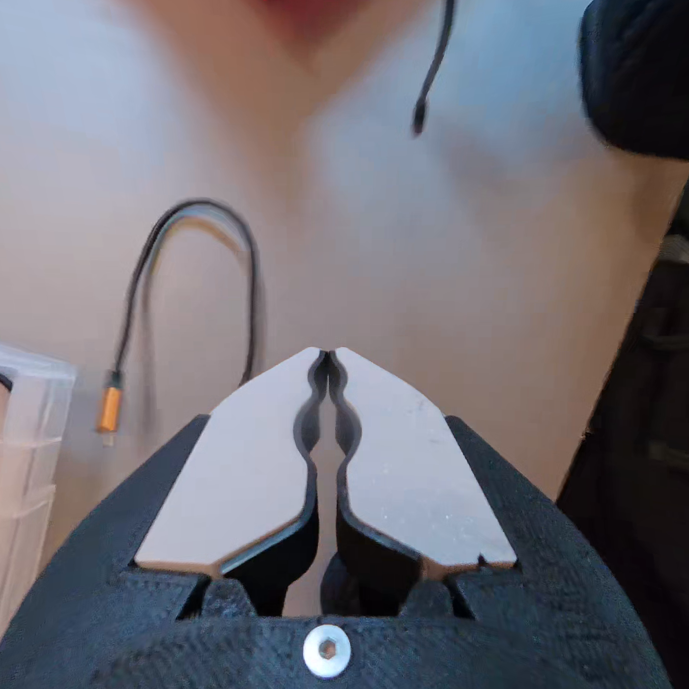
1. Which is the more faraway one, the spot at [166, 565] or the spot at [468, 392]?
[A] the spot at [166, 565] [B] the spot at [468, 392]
B
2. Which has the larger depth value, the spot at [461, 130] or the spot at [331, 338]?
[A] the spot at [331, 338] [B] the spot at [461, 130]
B
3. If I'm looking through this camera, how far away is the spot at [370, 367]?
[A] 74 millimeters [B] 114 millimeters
B
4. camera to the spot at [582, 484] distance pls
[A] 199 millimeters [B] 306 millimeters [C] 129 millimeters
B
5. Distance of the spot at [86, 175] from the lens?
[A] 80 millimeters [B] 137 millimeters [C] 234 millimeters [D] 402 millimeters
C
